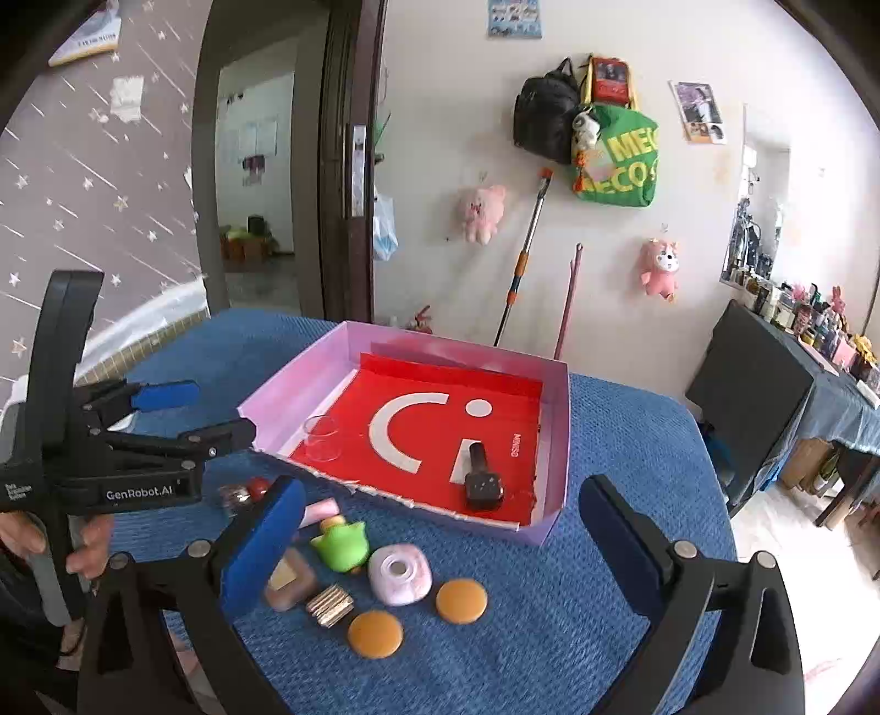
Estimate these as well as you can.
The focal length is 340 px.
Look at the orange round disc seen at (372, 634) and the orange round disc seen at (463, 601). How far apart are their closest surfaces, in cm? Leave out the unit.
3.1

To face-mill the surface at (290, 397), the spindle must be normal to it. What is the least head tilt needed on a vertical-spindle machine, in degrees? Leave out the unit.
85

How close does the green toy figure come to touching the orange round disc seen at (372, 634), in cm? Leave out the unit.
4.0

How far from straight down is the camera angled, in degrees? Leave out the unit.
59

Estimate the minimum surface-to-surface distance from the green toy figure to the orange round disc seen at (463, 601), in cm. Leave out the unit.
6.3

